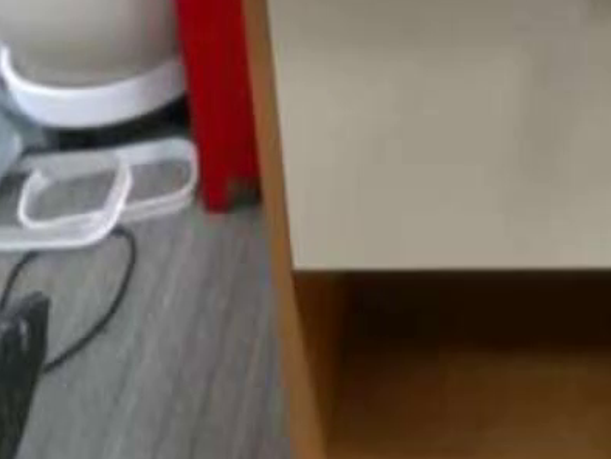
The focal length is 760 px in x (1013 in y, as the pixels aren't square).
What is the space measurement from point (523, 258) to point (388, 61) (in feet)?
0.381

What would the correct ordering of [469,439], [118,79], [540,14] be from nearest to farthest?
[540,14], [469,439], [118,79]

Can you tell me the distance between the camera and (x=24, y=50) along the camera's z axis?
1.076m

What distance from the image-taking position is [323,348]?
579 millimetres

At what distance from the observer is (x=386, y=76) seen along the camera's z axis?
386 millimetres

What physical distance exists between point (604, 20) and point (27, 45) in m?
0.895

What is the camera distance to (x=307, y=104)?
0.397 meters

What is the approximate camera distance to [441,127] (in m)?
0.394

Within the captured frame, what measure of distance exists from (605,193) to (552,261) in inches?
1.59

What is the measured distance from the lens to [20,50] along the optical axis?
1.079 m

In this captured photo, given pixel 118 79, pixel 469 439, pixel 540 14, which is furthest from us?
pixel 118 79

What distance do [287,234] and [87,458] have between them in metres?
0.414

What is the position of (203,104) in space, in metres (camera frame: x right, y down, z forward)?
(-0.129, -0.117, 0.967)

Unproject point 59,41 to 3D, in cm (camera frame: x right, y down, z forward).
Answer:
(-33.9, -19.3, 104.7)

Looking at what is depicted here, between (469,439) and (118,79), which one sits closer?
(469,439)

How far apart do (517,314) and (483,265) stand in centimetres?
32.3

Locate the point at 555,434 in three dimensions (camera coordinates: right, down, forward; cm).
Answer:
(20.8, 12.9, 62.4)

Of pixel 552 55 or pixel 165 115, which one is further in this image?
pixel 165 115

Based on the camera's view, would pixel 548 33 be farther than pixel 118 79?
No

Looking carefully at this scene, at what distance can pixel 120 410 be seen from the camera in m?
0.788

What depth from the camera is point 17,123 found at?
1.094m

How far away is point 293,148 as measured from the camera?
0.409 m

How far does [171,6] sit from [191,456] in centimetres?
52.6
